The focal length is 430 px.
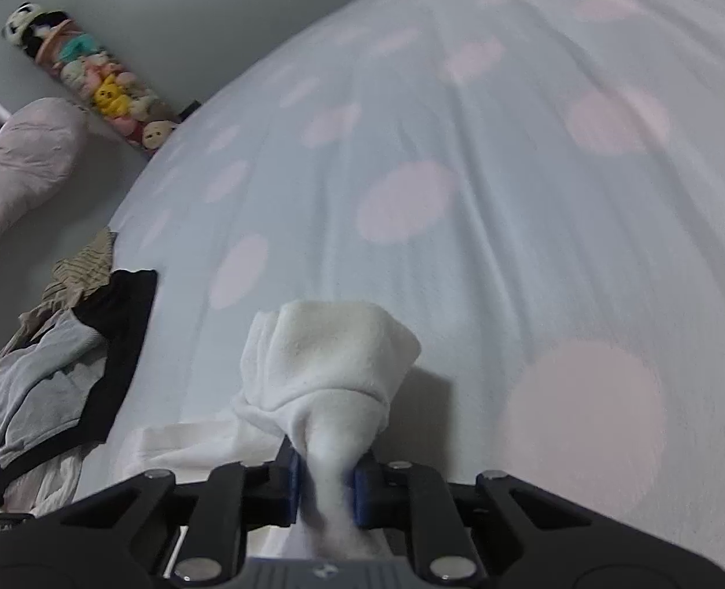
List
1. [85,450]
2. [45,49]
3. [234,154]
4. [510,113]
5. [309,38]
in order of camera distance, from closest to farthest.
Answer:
[510,113] < [85,450] < [234,154] < [309,38] < [45,49]

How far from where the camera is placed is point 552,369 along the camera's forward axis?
153mm

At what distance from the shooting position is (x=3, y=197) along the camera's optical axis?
3.744ft

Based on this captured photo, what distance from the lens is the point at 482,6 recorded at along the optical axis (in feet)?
1.38

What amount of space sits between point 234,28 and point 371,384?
6.400 ft

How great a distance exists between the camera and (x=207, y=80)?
177.9 cm

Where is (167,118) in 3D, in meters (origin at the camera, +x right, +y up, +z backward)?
(-0.940, 0.898, -1.859)

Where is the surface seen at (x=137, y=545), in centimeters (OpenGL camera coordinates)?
(-3.6, -4.0, -5.4)

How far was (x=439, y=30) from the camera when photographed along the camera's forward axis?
1.409 ft

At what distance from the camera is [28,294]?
1283 mm

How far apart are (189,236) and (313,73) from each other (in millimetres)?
313

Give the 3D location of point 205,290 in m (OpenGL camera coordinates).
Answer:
(-0.134, 0.005, -0.355)

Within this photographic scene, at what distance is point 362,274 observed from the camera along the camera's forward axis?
0.815ft

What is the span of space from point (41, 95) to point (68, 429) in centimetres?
200.3

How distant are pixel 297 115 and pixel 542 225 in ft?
1.25

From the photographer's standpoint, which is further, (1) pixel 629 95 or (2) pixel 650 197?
(1) pixel 629 95

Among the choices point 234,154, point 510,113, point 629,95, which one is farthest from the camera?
point 234,154

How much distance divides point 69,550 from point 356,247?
235 millimetres

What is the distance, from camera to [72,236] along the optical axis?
4.959ft

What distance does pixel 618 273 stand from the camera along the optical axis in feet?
0.52

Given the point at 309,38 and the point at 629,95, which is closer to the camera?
the point at 629,95

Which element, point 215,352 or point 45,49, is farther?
point 45,49

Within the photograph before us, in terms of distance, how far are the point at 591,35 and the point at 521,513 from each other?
1.185 feet
